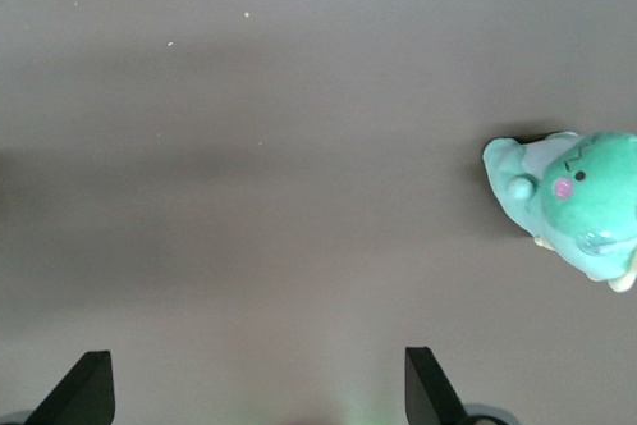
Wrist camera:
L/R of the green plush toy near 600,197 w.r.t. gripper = Right.
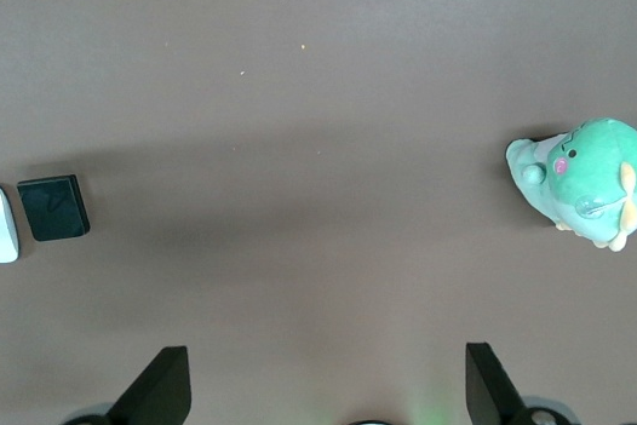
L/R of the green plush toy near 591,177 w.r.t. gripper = Right.
